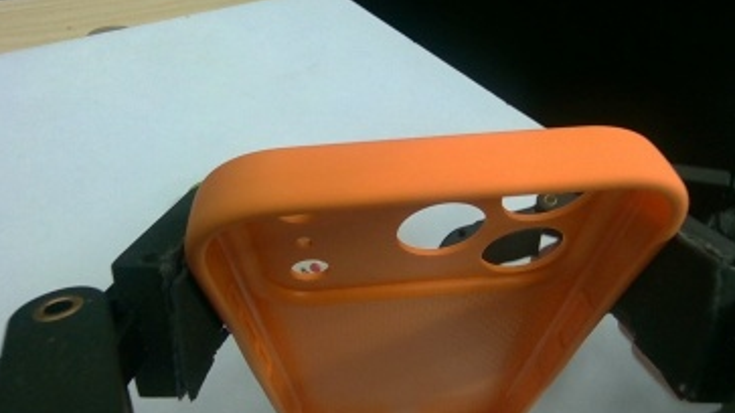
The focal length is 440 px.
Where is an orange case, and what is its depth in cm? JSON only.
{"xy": [383, 328], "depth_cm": 9.2}
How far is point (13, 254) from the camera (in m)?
0.195
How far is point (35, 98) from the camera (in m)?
0.259
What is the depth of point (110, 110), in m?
0.272
